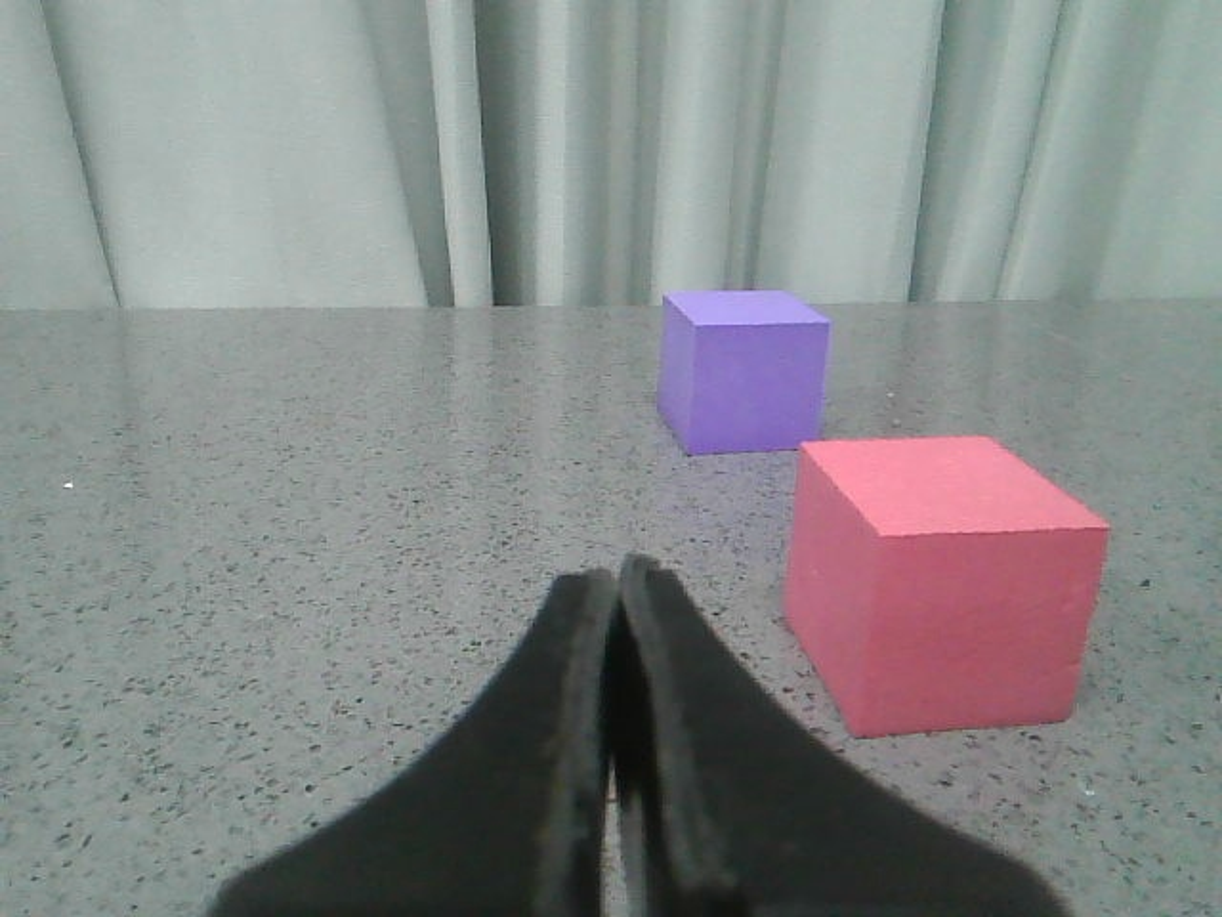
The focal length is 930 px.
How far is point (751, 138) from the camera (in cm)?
66.5
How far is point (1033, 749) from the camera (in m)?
0.240
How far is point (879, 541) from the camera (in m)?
0.224
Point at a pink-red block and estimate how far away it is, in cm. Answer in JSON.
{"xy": [940, 579], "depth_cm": 22.9}
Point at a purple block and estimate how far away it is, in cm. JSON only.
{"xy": [743, 369], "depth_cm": 40.2}
